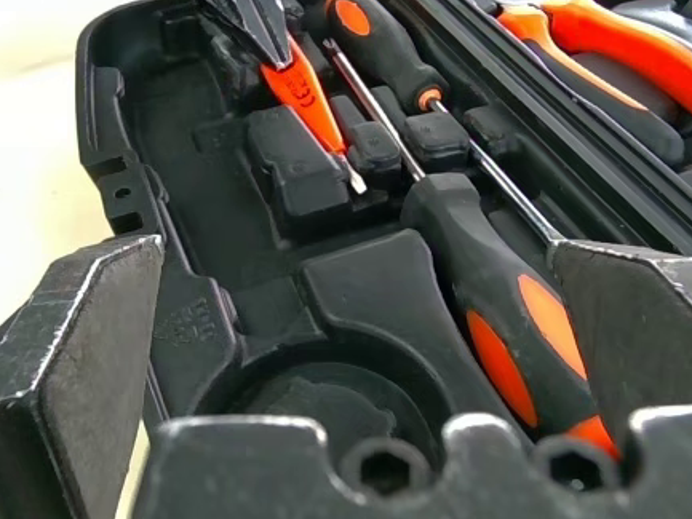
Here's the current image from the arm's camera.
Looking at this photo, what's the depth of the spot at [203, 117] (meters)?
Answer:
approximately 0.242 m
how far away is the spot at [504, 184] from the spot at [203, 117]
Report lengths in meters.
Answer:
approximately 0.117 m
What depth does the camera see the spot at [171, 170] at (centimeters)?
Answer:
approximately 22.4 cm
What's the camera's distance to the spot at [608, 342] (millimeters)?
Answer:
approximately 88 mm
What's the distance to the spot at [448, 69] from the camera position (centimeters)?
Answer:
approximately 23.7 cm
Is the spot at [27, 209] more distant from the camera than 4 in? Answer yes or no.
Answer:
yes
